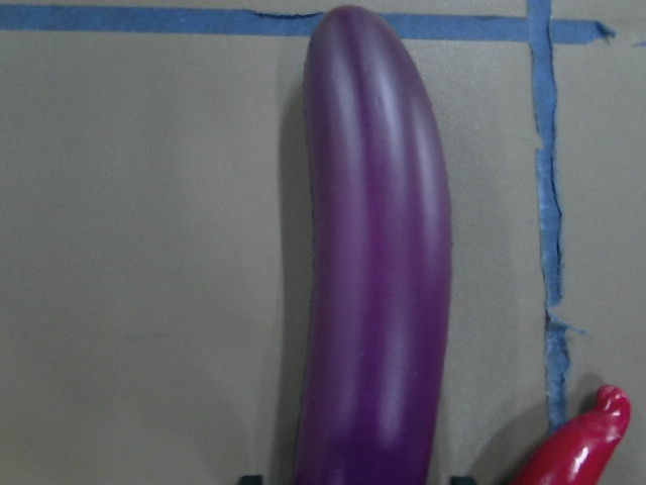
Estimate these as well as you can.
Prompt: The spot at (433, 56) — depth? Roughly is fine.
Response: 0.18 m.

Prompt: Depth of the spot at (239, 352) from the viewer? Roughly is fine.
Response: 0.16 m.

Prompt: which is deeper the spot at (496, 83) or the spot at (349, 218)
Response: The spot at (496, 83).

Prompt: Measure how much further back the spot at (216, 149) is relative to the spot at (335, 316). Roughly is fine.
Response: 0.03 m.

